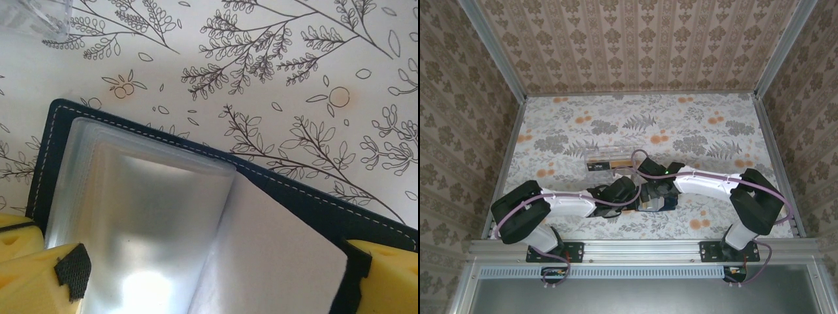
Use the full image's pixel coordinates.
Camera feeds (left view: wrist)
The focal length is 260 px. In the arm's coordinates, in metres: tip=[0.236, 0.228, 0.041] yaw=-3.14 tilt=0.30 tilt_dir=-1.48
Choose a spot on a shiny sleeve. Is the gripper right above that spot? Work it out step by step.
Shiny sleeve: at (150, 222)
Spot straight below the gripper: (214, 234)
Gap right in the picture ~ -0.025 m
Gap up in the picture ~ 0.009 m
Picture right, in the arm's axes = (cos(yaw), sin(yaw)) = (cos(-3.14), sin(-3.14)) = (-1.000, -0.002)
Picture up, in the arm's axes = (-sin(yaw), cos(yaw)) = (0.002, -1.000)
Move = gap right * picture right + gap up * picture up = -0.025 * (-1.000, -0.002) + 0.009 * (0.002, -1.000) = (0.025, -0.009) m
New position = tip + move = (0.236, 0.228) + (0.025, -0.009) = (0.261, 0.219) m
Distance to move = sqrt(0.025**2 + (-0.009)**2) = 0.027 m
Lined up (within 0.02 m)? 0.027 >= 0.02, so no
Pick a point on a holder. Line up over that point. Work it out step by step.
Holder: at (59, 130)
Spot straight below the gripper: (214, 234)
Gap right in the picture ~ -0.069 m
Gap up in the picture ~ 0.045 m
Picture right, in the arm's axes = (cos(yaw), sin(yaw)) = (cos(-3.14), sin(-3.14)) = (-1.000, -0.002)
Picture up, in the arm's axes = (-sin(yaw), cos(yaw)) = (0.002, -1.000)
Move = gap right * picture right + gap up * picture up = -0.069 * (-1.000, -0.002) + 0.045 * (0.002, -1.000) = (0.069, -0.045) m
New position = tip + move = (0.236, 0.228) + (0.069, -0.045) = (0.305, 0.183) m
Distance to move = sqrt(0.069**2 + (-0.045)**2) = 0.082 m
Lined up before moving (within 0.02 m)? 0.082 >= 0.02, so no
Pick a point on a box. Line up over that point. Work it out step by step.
Box: at (32, 17)
Spot straight below the gripper: (214, 234)
Gap right in the picture ~ -0.077 m
Gap up in the picture ~ 0.093 m
Picture right, in the arm's axes = (cos(yaw), sin(yaw)) = (cos(-3.14), sin(-3.14)) = (-1.000, -0.002)
Picture up, in the arm's axes = (-sin(yaw), cos(yaw)) = (0.002, -1.000)
Move = gap right * picture right + gap up * picture up = -0.077 * (-1.000, -0.002) + 0.093 * (0.002, -1.000) = (0.077, -0.093) m
New position = tip + move = (0.236, 0.228) + (0.077, -0.093) = (0.313, 0.135) m
Distance to move = sqrt(0.077**2 + (-0.093)**2) = 0.121 m
Lined up before moving (within 0.02 m)? 0.121 >= 0.02, so no
